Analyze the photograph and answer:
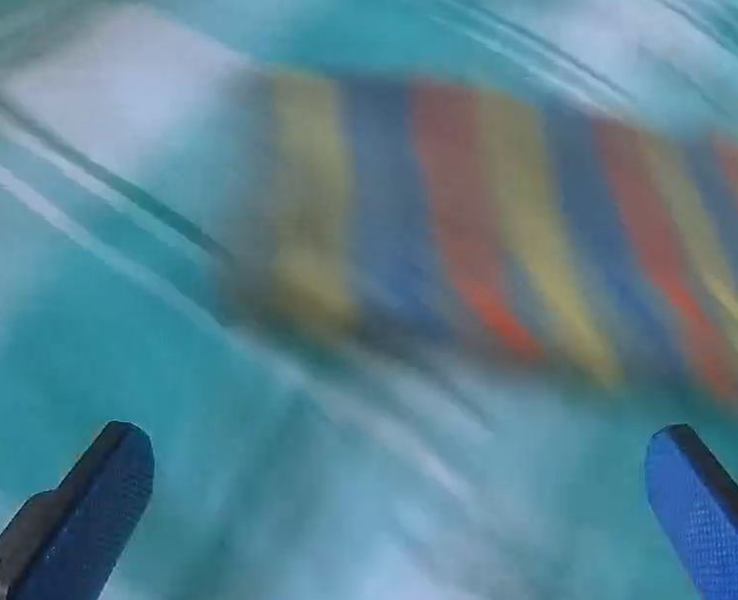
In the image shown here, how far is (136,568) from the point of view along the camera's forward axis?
128mm

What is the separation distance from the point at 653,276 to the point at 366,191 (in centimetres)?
10.4

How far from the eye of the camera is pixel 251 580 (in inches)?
5.24

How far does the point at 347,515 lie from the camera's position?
0.475 feet

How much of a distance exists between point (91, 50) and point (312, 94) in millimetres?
85

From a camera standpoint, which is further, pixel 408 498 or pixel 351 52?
pixel 351 52

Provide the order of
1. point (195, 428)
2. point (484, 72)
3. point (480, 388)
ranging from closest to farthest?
point (195, 428) → point (480, 388) → point (484, 72)

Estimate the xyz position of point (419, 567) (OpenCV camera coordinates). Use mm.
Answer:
(12, 68, 143)

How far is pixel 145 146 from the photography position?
0.177m

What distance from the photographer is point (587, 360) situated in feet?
0.584

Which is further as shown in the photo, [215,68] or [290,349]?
[215,68]

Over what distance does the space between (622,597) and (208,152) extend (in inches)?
7.21

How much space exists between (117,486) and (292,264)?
0.089 m

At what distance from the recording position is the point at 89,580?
79 mm

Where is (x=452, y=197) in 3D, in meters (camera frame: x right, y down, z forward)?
(0.027, -0.033, 0.191)

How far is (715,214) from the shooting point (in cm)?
21.9

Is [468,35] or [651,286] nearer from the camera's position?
[651,286]

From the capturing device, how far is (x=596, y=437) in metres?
0.168

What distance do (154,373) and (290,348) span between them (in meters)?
0.037

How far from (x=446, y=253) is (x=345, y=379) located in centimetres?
5.1

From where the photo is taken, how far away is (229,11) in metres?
0.208

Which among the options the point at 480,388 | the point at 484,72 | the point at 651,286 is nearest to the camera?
the point at 480,388

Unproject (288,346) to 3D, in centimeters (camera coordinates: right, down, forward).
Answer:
(-2.1, 1.2, 15.9)
